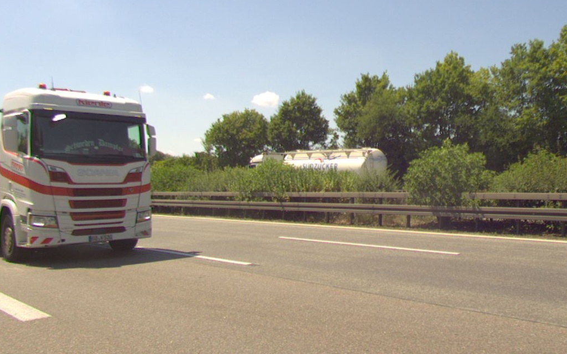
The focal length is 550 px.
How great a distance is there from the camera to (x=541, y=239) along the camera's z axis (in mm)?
13522

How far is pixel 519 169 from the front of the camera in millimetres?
16815

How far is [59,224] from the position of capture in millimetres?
13644

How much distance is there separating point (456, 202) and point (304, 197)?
719 cm

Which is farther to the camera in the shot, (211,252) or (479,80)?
(479,80)

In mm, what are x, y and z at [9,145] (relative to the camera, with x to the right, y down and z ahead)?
(-6393, -732, 14322)

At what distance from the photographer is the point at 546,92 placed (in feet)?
125

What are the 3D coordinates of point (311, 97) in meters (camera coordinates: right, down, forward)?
(3.26, -8.52, 60.74)

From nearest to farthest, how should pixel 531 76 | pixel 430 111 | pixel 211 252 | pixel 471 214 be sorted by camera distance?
1. pixel 211 252
2. pixel 471 214
3. pixel 531 76
4. pixel 430 111

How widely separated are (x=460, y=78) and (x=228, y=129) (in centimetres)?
3101

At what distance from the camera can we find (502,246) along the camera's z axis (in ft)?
40.5

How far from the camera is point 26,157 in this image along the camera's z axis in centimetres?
1352

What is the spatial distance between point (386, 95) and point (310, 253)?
131ft

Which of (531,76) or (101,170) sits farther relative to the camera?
(531,76)

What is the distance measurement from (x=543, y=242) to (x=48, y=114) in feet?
39.9

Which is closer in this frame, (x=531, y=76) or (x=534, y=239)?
(x=534, y=239)

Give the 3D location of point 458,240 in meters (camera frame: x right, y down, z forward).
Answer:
(4.58, 1.62, 13.95)

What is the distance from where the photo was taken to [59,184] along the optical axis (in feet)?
44.8

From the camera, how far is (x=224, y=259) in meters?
11.5

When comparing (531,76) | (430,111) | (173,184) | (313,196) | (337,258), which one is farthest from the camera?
(430,111)

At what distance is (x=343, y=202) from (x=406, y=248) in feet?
30.7

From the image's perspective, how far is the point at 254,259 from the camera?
1138cm

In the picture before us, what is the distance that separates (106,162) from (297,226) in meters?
7.76
